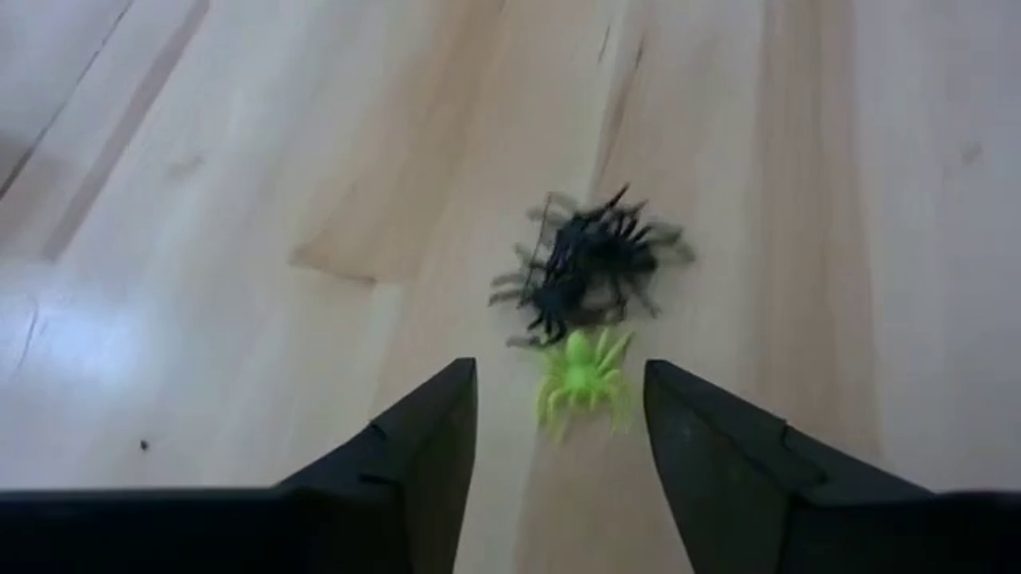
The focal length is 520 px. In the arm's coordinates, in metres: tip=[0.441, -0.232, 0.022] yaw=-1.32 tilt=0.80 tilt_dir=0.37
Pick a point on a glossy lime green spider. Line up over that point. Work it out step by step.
Glossy lime green spider: pixel (583, 378)
Spot straight below the gripper: (566, 403)
Gap right in the picture ≈ 0.004 m
Gap up in the picture ≈ 0.005 m
Picture right, in the arm's axes = (cos(yaw), sin(yaw)) = (cos(-1.32), sin(-1.32)) = (0.248, -0.969)
Picture up, in the arm's axes = (-sin(yaw), cos(yaw)) = (0.969, 0.248)
Move = gap right × picture right + gap up × picture up = 0.004 × (0.248, -0.969) + 0.005 × (0.969, 0.248) = (0.006, -0.003) m
New position = tip + move = (0.441, -0.232) + (0.006, -0.003) = (0.447, -0.235) m
Distance to move = √(0.006² + (-0.003)²) = 0.007 m
Lined up already (within 0.02 m)? 0.007 < 0.02, so yes
